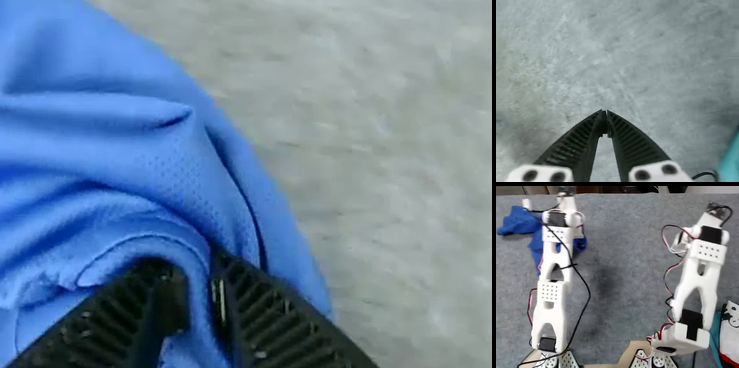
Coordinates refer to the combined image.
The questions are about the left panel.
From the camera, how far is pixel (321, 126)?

approximately 22.2 cm

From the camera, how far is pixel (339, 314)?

approximately 22.5 cm

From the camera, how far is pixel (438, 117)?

approximately 22.4 cm

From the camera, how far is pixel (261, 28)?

approximately 21.9 cm

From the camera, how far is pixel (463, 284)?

approximately 22.7 cm

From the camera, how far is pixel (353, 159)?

approximately 22.3 cm

